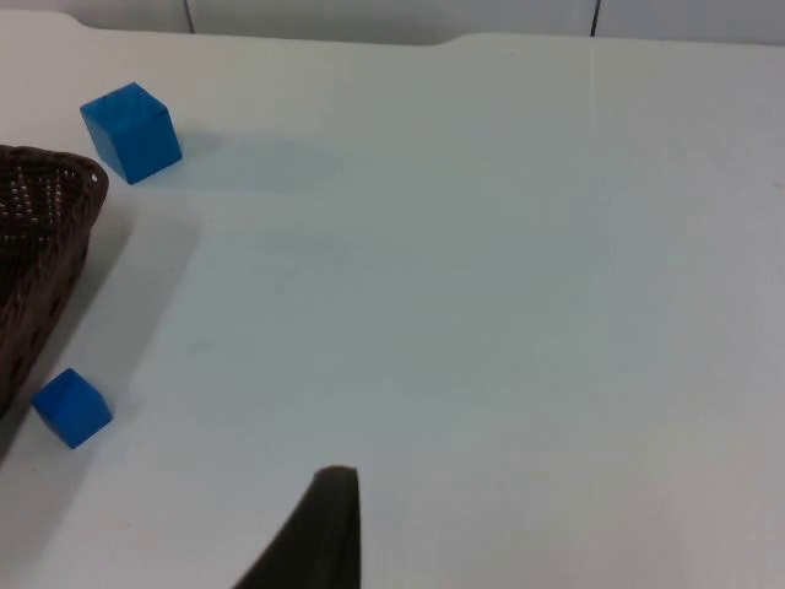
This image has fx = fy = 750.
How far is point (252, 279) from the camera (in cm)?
53.1
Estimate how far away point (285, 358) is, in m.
0.485
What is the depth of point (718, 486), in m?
0.424
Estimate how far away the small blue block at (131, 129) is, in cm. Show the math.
Physical span ≈ 6.9 cm
Opposite edges: (113, 91), (152, 173)
Apparent span = √((152 - 113)² + (173 - 91)²) = 91 px
Distance from the camera = focal length × physical span / apparent span = 750 × 6.9 / 91 = 56.9 cm
